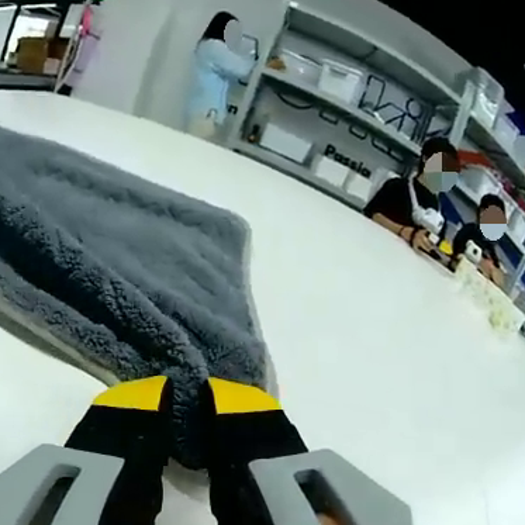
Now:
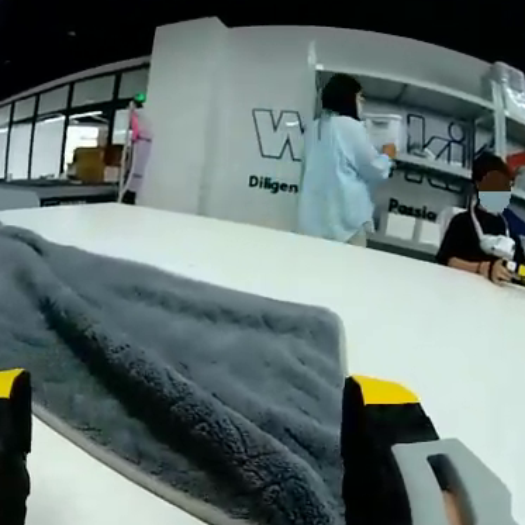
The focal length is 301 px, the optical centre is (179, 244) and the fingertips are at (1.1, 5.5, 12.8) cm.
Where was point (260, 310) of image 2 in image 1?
[167, 200]
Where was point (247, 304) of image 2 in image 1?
[156, 193]
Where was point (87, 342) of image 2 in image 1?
out of view
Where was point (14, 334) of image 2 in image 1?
out of view
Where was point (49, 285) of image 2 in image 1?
out of view
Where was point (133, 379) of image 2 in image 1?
[25, 242]
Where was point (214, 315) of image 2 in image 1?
[120, 197]
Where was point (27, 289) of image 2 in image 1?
out of view
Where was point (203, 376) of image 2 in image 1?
[97, 250]
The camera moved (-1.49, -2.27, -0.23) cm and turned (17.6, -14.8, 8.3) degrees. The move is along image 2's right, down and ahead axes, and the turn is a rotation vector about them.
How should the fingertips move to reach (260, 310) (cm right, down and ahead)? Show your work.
Same point in image 1: (167, 200)
Lens distortion: too large to triangulate
Estimated depth ≈ 29.2 cm
Right of the camera ≈ 8.1 cm
Down from the camera ≈ 6.6 cm
Offset = (right, down, depth) - fingertips = (8.1, 6.6, 29.2) - (1.1, 5.5, 12.8) = (7.0, 1.1, 16.4) cm
Would closing now pinch that exact spot? no
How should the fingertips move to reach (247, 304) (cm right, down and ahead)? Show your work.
Same point in image 1: (156, 193)
Lens distortion: too large to triangulate
Estimated depth ≈ 30.6 cm
Right of the camera ≈ 7.0 cm
Down from the camera ≈ 6.3 cm
Offset = (right, down, depth) - fingertips = (7.0, 6.3, 30.6) - (1.1, 5.5, 12.8) = (5.9, 0.8, 17.8) cm
Would closing now pinch that exact spot? no
